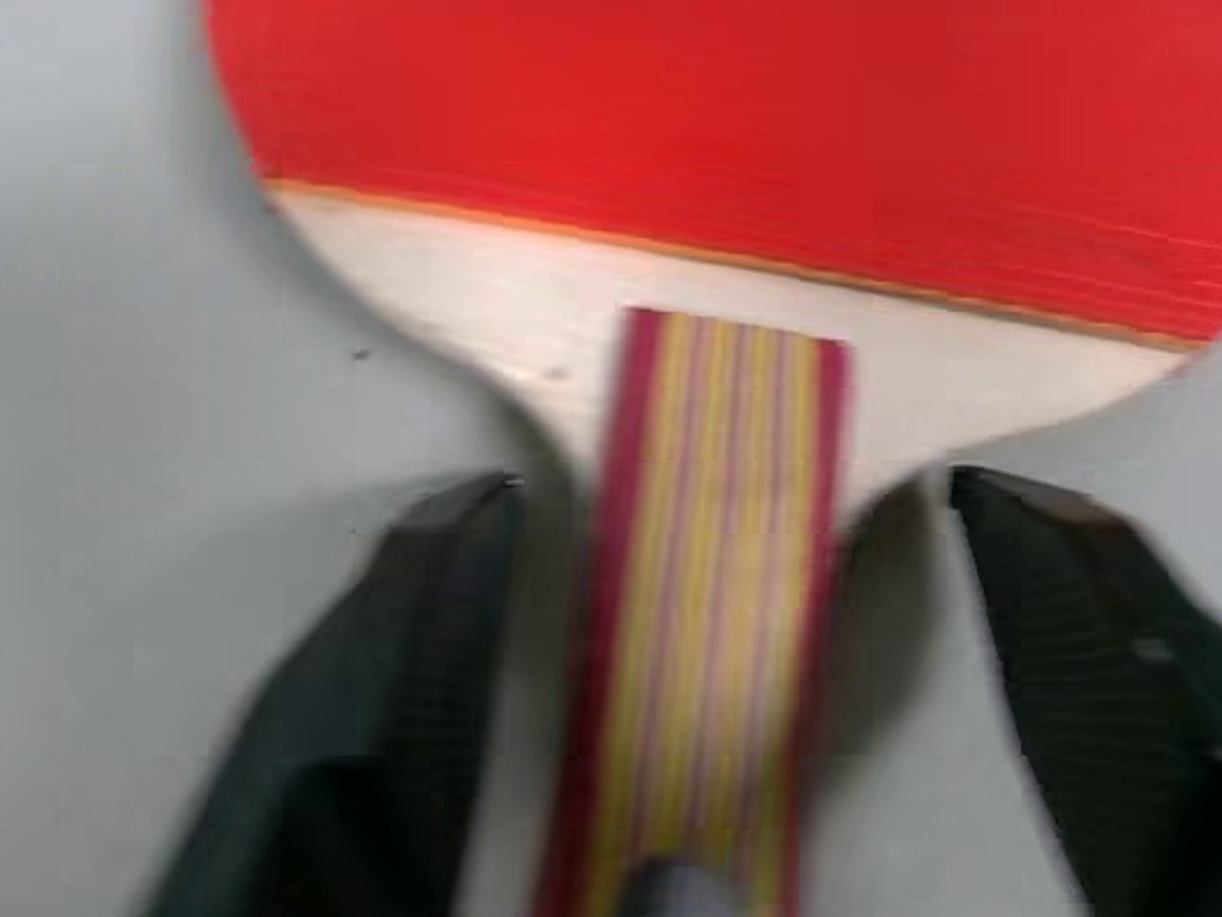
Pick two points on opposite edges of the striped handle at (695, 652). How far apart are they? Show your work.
Physical span ~ 2.2 cm
Edges: (586, 635), (812, 672)
Span in pixels = sqrt((812 - 586)**2 + (672 - 635)**2) = 229 px
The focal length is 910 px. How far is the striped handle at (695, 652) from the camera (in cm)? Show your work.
Depth = focal length * physical span / span in pixels = 910 * 2.2 / 229 = 8.7 cm
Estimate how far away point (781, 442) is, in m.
0.10
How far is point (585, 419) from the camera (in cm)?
9.8
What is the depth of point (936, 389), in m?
0.10
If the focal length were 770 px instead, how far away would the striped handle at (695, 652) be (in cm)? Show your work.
Depth = focal length * physical span / span in pixels = 770 * 2.2 / 229 = 7.4 cm
